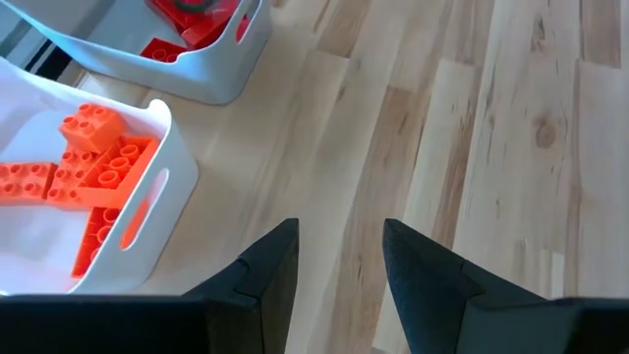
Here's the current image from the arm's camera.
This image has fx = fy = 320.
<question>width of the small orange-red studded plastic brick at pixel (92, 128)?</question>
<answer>41 millimetres.</answer>
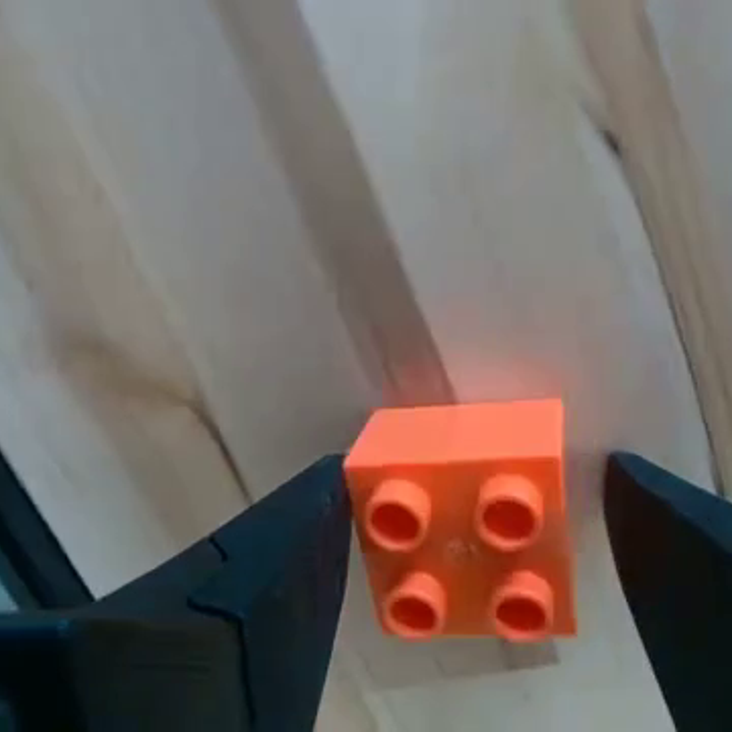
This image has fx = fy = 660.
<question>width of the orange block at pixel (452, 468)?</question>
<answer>29 millimetres.</answer>
